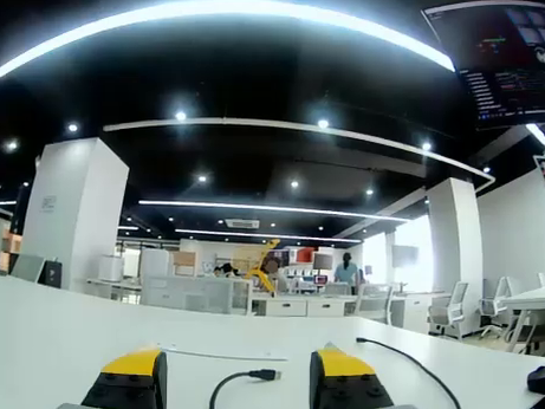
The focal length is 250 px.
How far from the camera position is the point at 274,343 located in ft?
1.81

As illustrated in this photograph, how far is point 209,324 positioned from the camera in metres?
0.73

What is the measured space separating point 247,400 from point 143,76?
301.9 cm

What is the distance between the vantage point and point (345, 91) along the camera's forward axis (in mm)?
2591

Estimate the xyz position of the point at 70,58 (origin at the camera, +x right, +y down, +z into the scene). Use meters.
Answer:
(-2.093, -1.734, 1.716)

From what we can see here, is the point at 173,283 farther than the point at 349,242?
No

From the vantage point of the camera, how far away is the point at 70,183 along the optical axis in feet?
7.74

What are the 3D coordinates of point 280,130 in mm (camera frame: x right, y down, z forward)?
(133, -1024, 3366)

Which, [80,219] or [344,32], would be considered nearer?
[344,32]

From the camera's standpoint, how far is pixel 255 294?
263.3cm

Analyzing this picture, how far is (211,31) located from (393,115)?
7.603ft

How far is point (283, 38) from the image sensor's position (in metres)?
1.98

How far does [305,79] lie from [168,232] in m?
4.30

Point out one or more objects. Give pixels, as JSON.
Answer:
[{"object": "bare white desk", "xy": [8, 357]}]

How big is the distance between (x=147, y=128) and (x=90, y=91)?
106.3 centimetres

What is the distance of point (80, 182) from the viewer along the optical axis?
2387mm

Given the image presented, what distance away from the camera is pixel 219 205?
5.46m
